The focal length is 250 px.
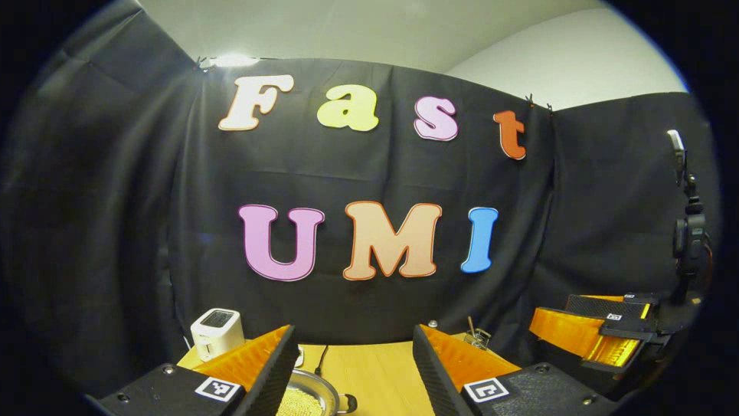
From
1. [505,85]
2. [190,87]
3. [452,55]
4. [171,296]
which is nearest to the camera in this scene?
[171,296]

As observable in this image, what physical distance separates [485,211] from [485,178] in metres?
0.158

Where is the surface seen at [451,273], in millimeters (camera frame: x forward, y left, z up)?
(895, -325, -287)

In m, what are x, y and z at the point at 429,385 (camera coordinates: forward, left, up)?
(0.093, -0.034, -0.105)

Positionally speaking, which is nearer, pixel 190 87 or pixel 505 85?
pixel 190 87

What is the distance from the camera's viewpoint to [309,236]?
79.1 cm

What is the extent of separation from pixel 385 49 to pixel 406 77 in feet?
5.780

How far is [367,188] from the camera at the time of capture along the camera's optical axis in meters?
0.829

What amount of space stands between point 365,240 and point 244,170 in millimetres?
510

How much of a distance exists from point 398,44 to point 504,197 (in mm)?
2165

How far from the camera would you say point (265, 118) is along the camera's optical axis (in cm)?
80.2

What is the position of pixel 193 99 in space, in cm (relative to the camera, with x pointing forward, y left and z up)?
(77.5, 76.8, 56.5)

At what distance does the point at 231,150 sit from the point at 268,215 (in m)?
0.316

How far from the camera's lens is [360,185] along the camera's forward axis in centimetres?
82.6

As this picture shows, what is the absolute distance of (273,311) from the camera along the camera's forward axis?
0.765 meters

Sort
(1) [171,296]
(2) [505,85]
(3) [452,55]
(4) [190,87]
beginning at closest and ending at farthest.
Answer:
(1) [171,296]
(4) [190,87]
(2) [505,85]
(3) [452,55]

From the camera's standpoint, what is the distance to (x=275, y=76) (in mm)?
826

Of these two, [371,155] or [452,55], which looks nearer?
[371,155]

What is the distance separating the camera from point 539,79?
3.995ft

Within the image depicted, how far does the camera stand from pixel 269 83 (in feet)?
2.688

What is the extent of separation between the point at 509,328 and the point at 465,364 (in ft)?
4.083

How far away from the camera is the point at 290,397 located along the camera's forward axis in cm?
41.4
